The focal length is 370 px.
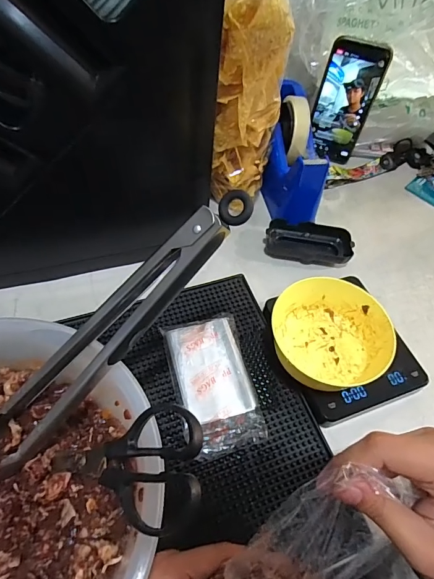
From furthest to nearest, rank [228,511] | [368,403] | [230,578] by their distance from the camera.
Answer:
[368,403] → [228,511] → [230,578]

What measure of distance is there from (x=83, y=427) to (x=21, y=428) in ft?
0.156

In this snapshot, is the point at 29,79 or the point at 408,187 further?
the point at 408,187

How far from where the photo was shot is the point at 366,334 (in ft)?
1.294

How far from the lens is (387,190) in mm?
580

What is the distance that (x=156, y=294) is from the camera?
0.243m

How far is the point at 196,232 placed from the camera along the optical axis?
0.232 meters

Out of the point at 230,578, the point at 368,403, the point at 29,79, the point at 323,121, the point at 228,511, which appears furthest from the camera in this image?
the point at 323,121

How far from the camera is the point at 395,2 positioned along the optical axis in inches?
20.11

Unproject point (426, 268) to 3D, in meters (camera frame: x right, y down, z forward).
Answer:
(0.282, -0.029, 0.498)

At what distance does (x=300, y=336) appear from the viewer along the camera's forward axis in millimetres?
399

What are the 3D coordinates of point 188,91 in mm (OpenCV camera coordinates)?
(-23, -163, 306)

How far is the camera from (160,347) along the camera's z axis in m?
0.404

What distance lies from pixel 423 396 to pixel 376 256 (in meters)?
0.194

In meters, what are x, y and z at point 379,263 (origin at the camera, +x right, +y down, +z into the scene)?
(0.220, -0.035, 0.500)

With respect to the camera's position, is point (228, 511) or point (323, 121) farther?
point (323, 121)

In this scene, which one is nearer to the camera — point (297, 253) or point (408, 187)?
point (297, 253)

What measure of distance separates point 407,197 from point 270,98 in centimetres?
28.9

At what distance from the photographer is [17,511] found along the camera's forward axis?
289 millimetres

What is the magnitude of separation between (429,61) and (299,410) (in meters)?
0.547

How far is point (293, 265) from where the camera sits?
49.1 cm

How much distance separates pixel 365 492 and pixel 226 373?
0.602 ft

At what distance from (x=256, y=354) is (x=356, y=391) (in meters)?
0.107
